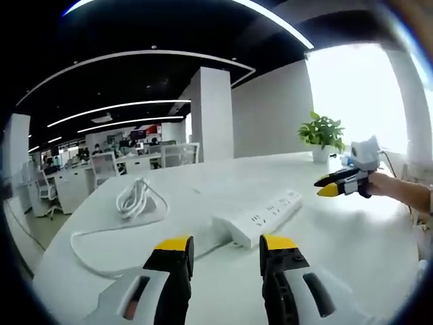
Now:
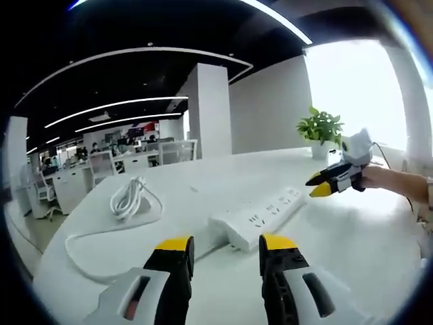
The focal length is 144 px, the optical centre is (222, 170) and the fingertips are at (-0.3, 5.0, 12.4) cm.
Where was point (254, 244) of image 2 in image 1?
[255, 242]
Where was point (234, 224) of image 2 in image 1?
[237, 223]
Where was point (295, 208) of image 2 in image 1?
[295, 209]
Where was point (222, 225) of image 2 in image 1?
[225, 224]
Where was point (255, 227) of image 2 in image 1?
[257, 226]
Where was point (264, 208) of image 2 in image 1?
[265, 209]
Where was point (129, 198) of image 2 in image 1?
[135, 198]
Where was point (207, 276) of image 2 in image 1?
[210, 272]
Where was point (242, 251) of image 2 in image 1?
[244, 248]
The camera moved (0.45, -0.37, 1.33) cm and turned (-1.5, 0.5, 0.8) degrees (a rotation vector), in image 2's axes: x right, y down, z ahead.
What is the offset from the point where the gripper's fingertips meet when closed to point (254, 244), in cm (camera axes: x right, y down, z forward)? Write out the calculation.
Same point in image 1: (255, 242)
Lens distortion: too large to triangulate
Depth: about 16.9 cm
Right of the camera: about 4.2 cm
Down from the camera: about 9.8 cm
Offset = (right, down, depth) - fingertips = (4.2, 9.8, 16.9) - (-0.3, 5.0, 12.4) = (4.5, 4.8, 4.5) cm
If I closed now, would that point be between the fingertips? no
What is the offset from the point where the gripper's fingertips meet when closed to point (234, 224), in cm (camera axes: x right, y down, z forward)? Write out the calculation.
Same point in image 1: (237, 223)
Lens distortion: small
Corrected for the turn = (237, 223) rotated by (1.5, -0.5, -0.8) degrees = (236, 219)
Disparity in y = 219 - 224 = -5 px, too small to triangulate
Depth: about 18.7 cm
Right of the camera: about 1.6 cm
Down from the camera: about 7.4 cm
Offset = (right, down, depth) - fingertips = (1.6, 7.4, 18.7) - (-0.3, 5.0, 12.4) = (1.9, 2.4, 6.3) cm
If I closed now, would that point be between the fingertips? no
